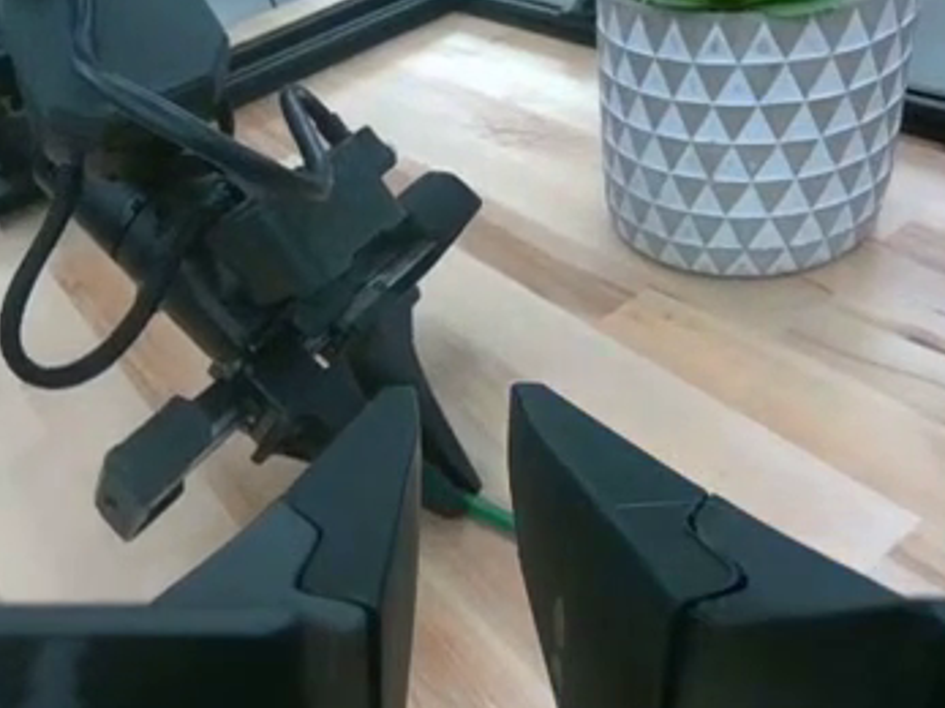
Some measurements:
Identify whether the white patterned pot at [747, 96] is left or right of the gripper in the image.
Right, as far as I can tell.
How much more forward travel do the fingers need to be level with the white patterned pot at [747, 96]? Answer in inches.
10.2 in more.
